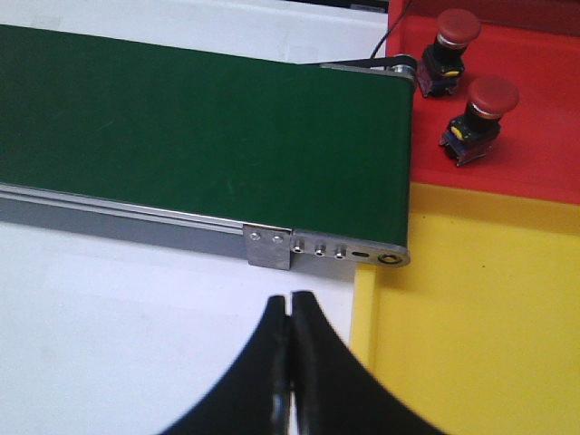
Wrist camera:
<question>Would tapping the red button cap at (494,94) from the left move it closer to the middle of the image?
Options: yes | no</question>
<answer>no</answer>
<question>To group a napkin with the red tray at (532,162), which side of the photo, left or right, should it be placed on?
Options: left | right</question>
<answer>right</answer>
